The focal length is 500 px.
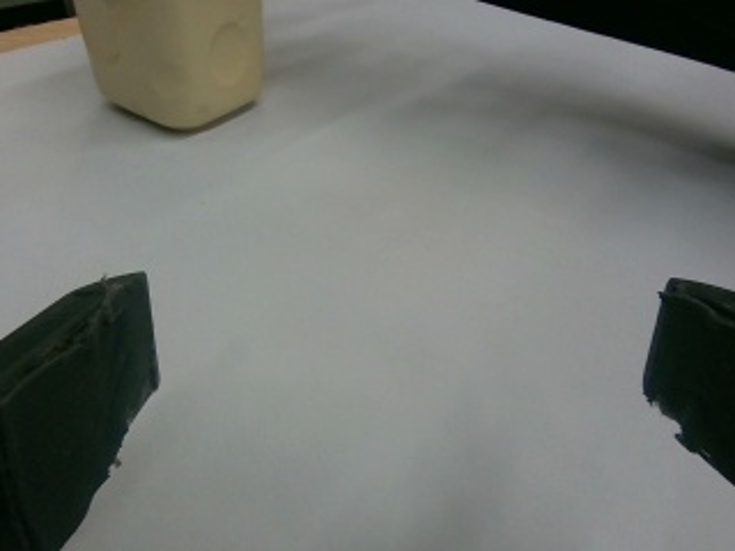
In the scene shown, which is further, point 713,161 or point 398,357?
point 713,161

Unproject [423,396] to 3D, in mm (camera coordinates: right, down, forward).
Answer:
(20, 44, 181)

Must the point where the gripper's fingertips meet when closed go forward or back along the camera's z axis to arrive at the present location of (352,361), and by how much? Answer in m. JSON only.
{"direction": "forward", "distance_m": 0.075}

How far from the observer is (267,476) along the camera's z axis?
0.15 m

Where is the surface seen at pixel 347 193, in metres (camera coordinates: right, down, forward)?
(-0.011, -0.044, 0.267)

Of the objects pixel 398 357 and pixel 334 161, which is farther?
pixel 334 161

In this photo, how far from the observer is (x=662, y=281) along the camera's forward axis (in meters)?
0.24

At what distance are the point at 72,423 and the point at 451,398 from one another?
0.456 ft

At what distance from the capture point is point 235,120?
12.31 inches

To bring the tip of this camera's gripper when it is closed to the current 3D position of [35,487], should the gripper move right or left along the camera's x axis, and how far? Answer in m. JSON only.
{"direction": "left", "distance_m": 0.045}

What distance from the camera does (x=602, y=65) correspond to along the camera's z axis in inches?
18.11

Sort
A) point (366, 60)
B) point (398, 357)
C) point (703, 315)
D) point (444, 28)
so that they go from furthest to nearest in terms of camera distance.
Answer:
point (444, 28) > point (366, 60) > point (398, 357) > point (703, 315)

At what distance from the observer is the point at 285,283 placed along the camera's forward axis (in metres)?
0.21

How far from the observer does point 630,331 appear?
0.22m

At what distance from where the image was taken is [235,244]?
229 millimetres

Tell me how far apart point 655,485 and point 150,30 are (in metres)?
0.30

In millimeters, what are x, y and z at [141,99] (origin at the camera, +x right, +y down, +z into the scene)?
(-130, -101, 281)

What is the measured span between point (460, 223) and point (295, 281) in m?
0.10

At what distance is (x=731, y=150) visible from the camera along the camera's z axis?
358 mm

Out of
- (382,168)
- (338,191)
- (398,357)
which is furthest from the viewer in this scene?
(382,168)

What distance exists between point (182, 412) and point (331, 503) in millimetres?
58

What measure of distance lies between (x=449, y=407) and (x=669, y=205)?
207mm

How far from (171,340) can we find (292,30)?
1.147 feet

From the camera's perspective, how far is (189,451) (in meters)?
0.16

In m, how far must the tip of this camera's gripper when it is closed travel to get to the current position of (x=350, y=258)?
0.12

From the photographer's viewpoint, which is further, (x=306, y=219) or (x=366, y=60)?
(x=366, y=60)

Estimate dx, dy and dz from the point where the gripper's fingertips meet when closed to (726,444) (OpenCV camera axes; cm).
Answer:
(4.6, 1.7, -4.1)
